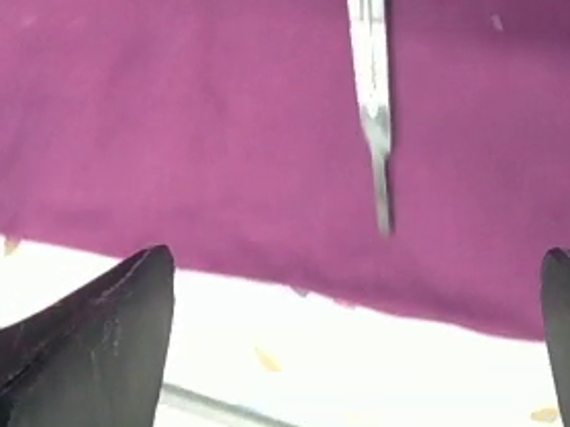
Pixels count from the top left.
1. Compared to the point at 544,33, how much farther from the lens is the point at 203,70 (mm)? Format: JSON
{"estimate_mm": 51}
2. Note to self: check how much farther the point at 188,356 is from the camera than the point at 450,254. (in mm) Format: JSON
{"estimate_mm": 95}
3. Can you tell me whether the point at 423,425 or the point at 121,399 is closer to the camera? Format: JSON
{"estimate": "point at 121,399"}
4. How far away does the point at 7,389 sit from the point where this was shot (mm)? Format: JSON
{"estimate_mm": 87}
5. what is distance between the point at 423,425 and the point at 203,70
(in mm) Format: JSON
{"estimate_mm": 147}
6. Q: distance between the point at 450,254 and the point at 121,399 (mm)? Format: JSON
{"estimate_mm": 129}
